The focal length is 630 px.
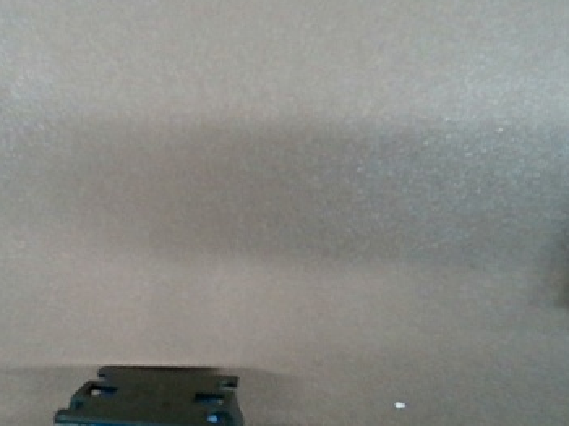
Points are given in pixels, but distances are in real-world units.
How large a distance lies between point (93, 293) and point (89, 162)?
0.03 metres

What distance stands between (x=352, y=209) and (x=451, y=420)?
5.8cm

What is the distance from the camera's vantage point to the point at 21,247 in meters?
0.13

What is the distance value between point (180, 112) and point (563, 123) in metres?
0.09

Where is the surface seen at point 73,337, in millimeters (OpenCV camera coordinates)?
(-48, 29, 138)

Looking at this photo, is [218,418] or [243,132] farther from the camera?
[243,132]

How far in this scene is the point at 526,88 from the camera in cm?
14.8

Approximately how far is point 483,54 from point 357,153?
0.114ft

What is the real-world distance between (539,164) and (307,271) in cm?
5.8

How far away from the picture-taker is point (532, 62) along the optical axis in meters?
0.15

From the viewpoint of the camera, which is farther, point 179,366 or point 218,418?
point 179,366

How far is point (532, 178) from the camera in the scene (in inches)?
5.94

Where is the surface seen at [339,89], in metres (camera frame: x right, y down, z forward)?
(0.012, -0.027, 0.142)

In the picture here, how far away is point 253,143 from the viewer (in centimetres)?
14.0

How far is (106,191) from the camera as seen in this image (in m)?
0.14

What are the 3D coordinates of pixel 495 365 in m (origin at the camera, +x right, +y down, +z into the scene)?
(0.050, 0.037, 0.155)

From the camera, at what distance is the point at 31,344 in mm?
137

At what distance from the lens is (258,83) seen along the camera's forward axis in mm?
139

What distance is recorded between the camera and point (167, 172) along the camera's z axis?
0.451ft
